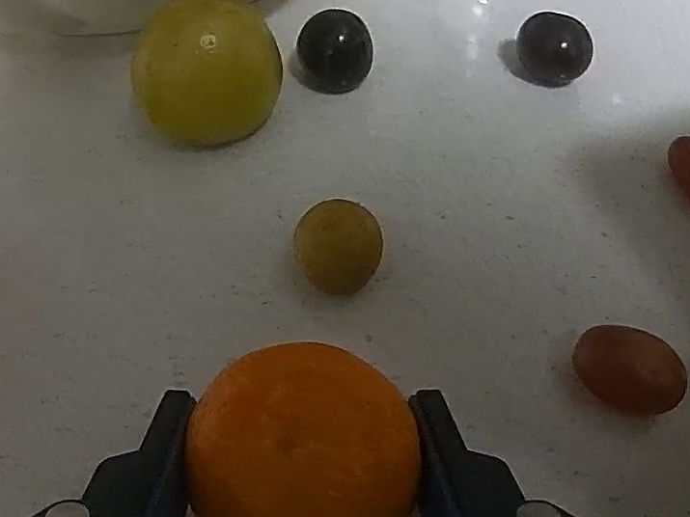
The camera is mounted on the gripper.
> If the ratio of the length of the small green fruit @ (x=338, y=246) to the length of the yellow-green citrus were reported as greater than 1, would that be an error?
yes
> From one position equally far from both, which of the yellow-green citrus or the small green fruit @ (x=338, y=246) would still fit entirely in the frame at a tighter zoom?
the small green fruit
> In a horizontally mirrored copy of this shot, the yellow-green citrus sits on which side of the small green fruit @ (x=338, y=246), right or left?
right
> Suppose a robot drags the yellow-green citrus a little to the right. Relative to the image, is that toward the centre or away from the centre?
toward the centre
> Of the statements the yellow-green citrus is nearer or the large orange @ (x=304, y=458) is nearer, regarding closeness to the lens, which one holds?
the large orange is nearer
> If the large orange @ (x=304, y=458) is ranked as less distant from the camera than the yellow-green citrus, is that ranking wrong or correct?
correct
